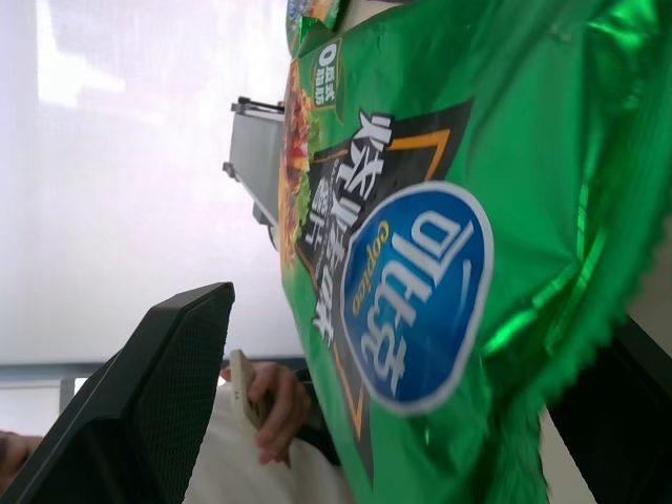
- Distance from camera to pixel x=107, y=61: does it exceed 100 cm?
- no
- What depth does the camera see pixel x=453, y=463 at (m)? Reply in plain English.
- The camera is separated from pixel x=453, y=463 by 0.068 m.
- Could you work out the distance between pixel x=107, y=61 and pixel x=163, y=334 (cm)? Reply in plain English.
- Measured in 3D, the distance from pixel x=107, y=61 to pixel x=163, y=334 is 91.1 cm.
